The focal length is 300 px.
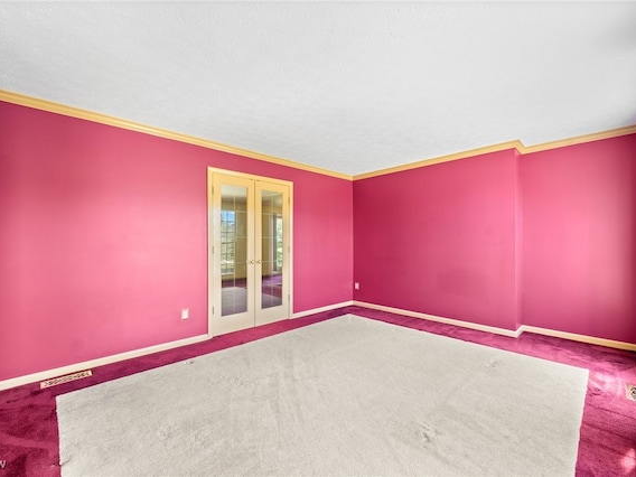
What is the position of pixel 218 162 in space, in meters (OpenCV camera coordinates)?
(-1.38, -1.05, 4.04)

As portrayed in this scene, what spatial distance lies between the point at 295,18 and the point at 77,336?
11.3ft

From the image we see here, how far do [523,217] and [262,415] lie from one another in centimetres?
432

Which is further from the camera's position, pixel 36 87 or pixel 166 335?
pixel 166 335

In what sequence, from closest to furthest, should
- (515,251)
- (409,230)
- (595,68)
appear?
(595,68) → (515,251) → (409,230)

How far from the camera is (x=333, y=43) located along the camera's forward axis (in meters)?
2.02

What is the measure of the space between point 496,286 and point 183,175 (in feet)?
14.8

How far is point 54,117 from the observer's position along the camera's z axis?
277cm

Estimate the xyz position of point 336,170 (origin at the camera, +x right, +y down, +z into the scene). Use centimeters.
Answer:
(33, -129, 568)

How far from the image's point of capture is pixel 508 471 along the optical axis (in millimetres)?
1748

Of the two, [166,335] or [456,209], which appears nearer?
[166,335]

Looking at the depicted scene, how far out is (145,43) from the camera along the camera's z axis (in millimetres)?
1942

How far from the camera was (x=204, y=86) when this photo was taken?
2537 mm

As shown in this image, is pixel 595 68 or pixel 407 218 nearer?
pixel 595 68

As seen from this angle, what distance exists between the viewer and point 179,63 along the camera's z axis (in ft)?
7.16

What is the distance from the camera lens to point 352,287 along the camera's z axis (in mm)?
6161

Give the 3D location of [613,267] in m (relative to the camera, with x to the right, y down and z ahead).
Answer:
(3.57, 0.35, 3.82)

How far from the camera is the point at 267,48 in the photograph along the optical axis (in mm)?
2053

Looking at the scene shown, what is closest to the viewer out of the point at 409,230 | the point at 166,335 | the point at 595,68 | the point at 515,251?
the point at 595,68

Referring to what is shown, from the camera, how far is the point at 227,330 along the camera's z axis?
13.6 ft

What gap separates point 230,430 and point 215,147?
3.33 metres

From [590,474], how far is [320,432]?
1.54 meters

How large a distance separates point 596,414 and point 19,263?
4.95 meters
